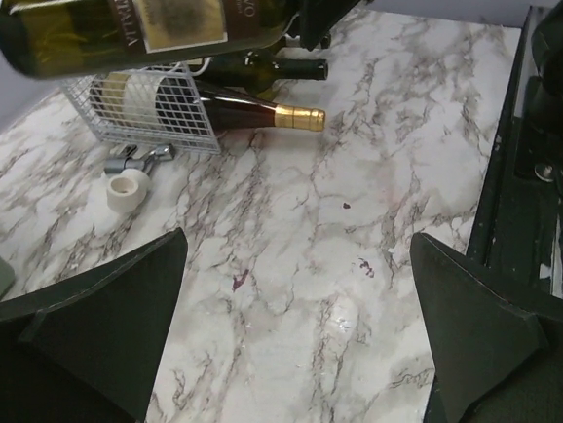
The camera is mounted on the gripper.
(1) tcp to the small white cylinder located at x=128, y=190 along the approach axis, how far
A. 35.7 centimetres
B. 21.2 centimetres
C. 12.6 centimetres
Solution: B. 21.2 centimetres
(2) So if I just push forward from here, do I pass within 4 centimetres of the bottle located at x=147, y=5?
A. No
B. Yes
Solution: A. No
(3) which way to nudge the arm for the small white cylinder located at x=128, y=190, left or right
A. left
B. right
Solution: A. left
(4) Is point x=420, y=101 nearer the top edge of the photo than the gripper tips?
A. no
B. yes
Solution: B. yes
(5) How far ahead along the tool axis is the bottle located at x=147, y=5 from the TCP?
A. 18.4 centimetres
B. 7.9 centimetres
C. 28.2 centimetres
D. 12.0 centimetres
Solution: A. 18.4 centimetres
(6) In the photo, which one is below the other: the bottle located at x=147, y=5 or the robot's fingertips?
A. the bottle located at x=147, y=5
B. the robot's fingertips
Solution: B. the robot's fingertips
